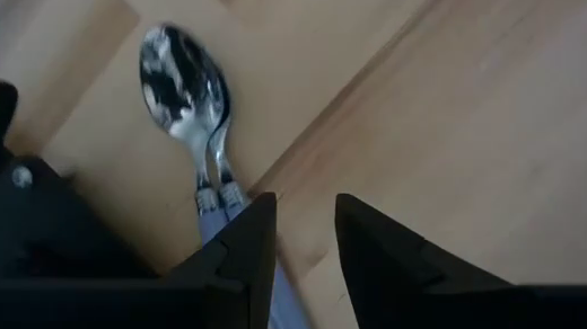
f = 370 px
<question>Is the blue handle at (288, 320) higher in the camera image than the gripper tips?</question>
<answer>no</answer>
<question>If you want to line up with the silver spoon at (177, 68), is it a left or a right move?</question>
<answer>left</answer>
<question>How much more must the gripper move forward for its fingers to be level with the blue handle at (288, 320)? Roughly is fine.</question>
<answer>4 centimetres</answer>
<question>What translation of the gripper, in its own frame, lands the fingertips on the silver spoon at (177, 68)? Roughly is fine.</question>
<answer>left 5 centimetres; up 4 centimetres; forward 6 centimetres</answer>
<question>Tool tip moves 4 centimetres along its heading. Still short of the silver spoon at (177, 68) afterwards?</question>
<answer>yes</answer>
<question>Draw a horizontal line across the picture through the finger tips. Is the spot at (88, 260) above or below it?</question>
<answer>below</answer>
